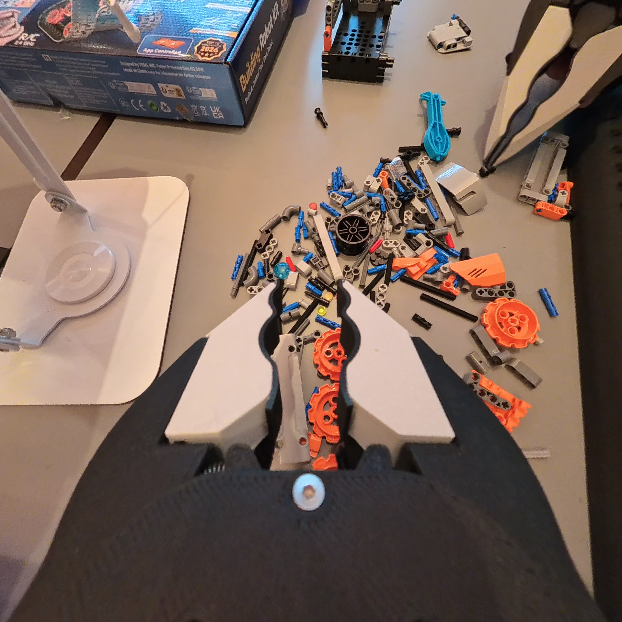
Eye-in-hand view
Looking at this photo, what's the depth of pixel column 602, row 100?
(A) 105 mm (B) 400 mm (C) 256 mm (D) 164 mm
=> C
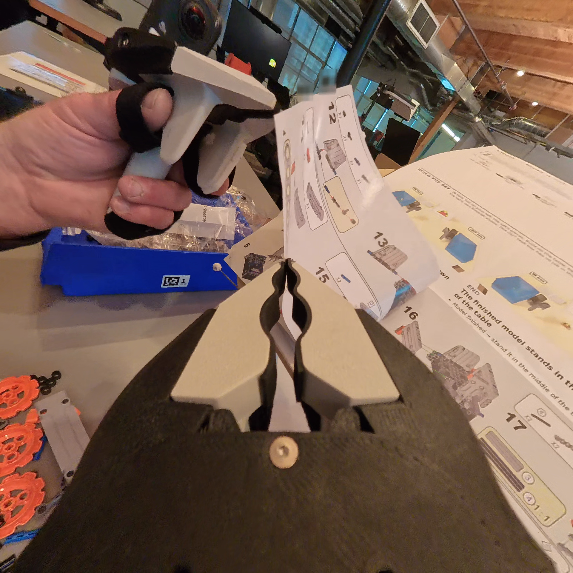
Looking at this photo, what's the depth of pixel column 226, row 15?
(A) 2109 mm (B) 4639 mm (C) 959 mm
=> B
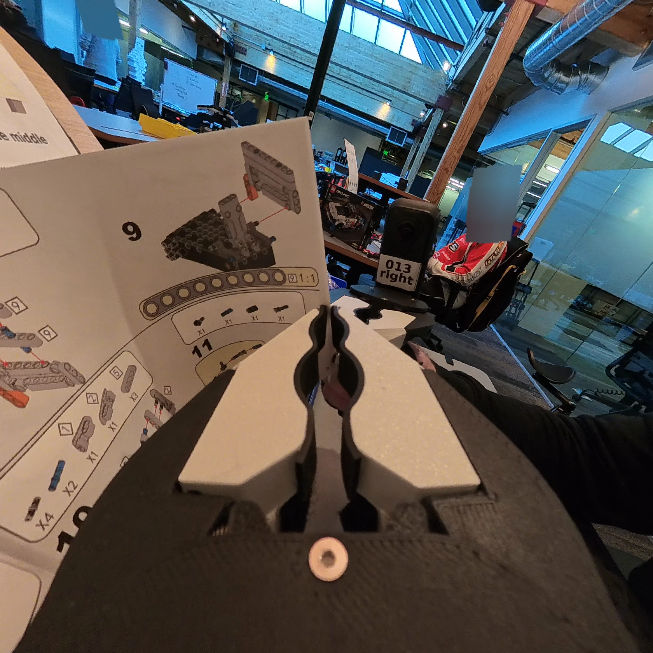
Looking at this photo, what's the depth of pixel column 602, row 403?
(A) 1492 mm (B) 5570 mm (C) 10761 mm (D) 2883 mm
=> D
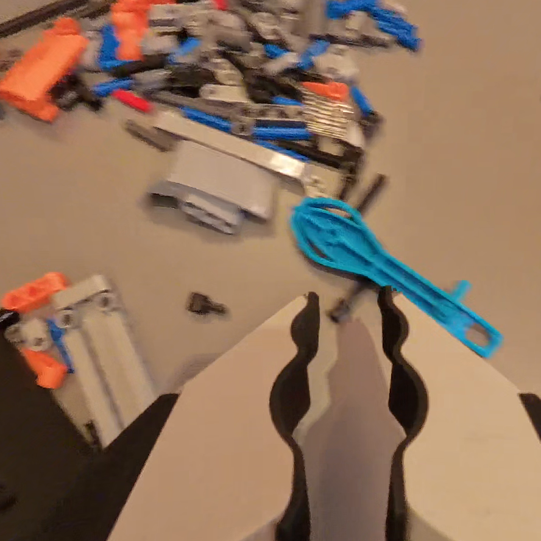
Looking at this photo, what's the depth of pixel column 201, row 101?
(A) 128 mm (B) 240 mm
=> B
